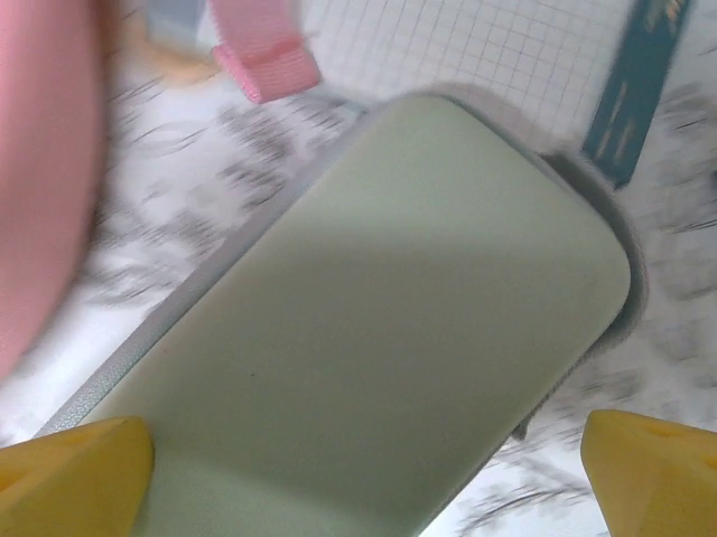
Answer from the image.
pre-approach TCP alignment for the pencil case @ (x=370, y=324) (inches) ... 0.0 to the right, 0.7 up
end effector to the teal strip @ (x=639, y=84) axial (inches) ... 3.0
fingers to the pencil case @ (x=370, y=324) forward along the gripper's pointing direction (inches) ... 0.6
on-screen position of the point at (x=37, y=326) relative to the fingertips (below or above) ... above
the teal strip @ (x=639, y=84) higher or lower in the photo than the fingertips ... higher
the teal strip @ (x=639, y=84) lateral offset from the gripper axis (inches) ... 3.4 to the right
